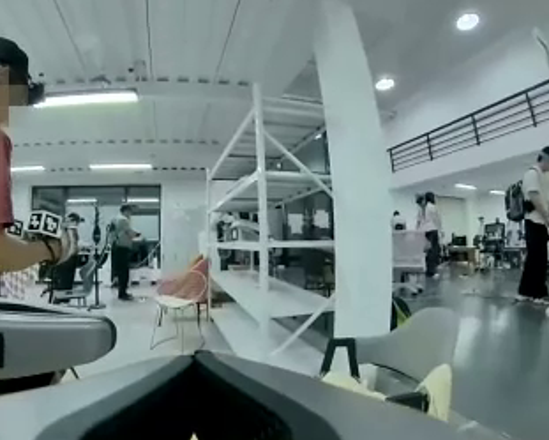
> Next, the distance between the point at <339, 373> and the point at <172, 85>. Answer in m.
roughly 2.97 m
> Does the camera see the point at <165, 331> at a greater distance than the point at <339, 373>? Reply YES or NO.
YES
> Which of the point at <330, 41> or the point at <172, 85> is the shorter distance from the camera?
the point at <330, 41>
